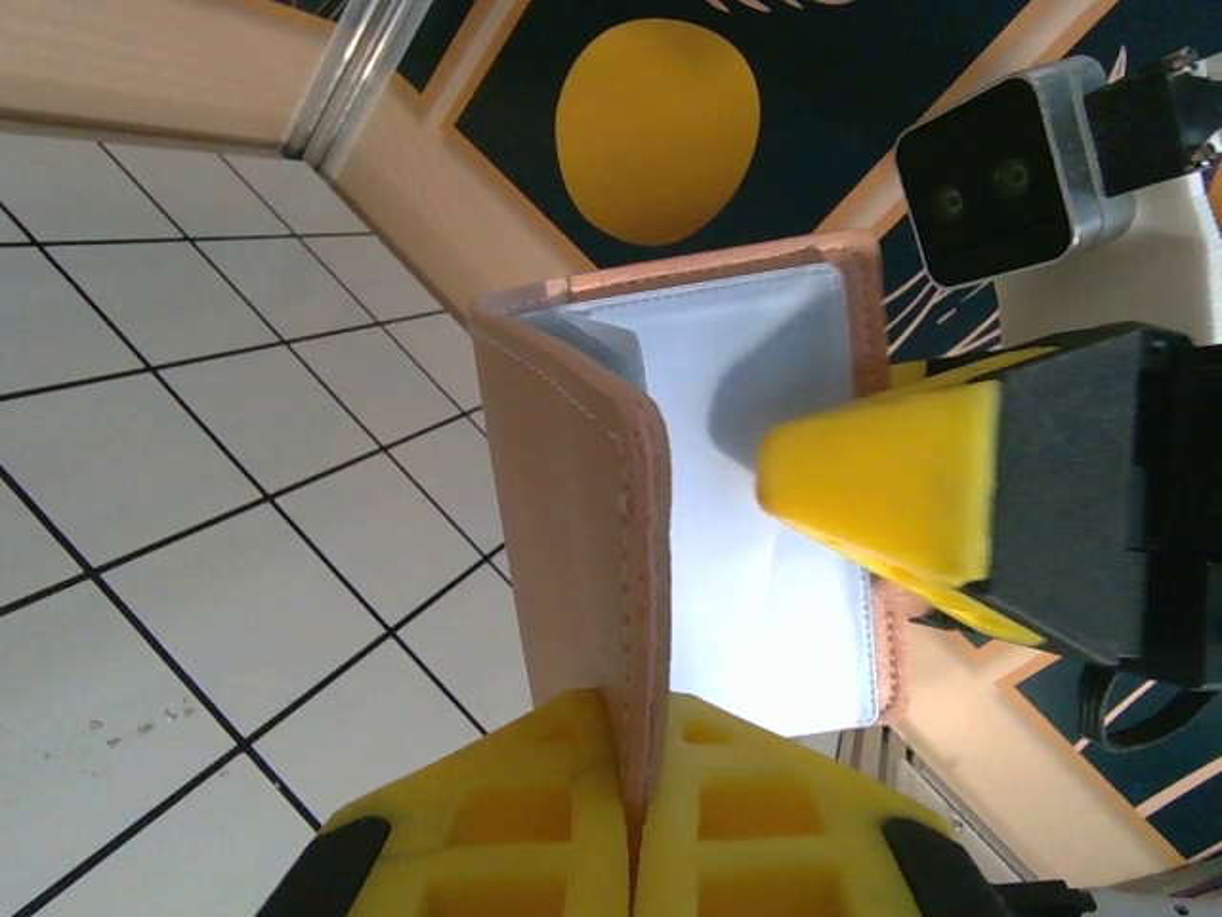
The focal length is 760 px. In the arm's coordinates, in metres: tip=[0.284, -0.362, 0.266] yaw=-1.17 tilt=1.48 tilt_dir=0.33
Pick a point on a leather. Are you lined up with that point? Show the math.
Leather: pixel (575, 434)
Spot straight below the gripper: below the picture
Gap right in the picture ~ -0.028 m
Gap up in the picture ~ 0.005 m
Picture right, in the arm's axes = (cos(yaw), sin(yaw)) = (cos(-1.17), sin(-1.17)) = (0.390, -0.921)
Picture up, in the arm's axes = (-sin(yaw), cos(yaw)) = (0.921, 0.390)
Move = gap right * picture right + gap up * picture up = -0.028 * (0.390, -0.921) + 0.005 * (0.921, 0.390) = (-0.006, 0.028) m
Goal = tip + move = (0.284, -0.362) + (-0.006, 0.028) = (0.278, -0.334) m
Distance to move = sqrt((-0.006)**2 + 0.028**2) = 0.029 m
Lined up (within 0.02 m)? 0.029 >= 0.02, so no
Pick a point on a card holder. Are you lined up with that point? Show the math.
Card holder: pixel (646, 543)
Spot straight below the gripper: below the picture
Gap right in the picture ~ -0.021 m
Gap up in the picture ~ -0.009 m, ignoring height (the point only appears above the landing spot because of the viewpoint)
Picture right, in the arm's axes = (cos(yaw), sin(yaw)) = (cos(-1.17), sin(-1.17)) = (0.390, -0.921)
Picture up, in the arm's axes = (-sin(yaw), cos(yaw)) = (0.921, 0.390)
Move = gap right * picture right + gap up * picture up = -0.021 * (0.390, -0.921) + (-0.009) * (0.921, 0.390) = (-0.016, 0.016) m
Goal = tip + move = (0.284, -0.362) + (-0.016, 0.016) = (0.268, -0.346) m
Distance to move = sqrt((-0.016)**2 + 0.016**2) = 0.023 m
Lined up (within 0.02 m)? 0.023 >= 0.02, so no
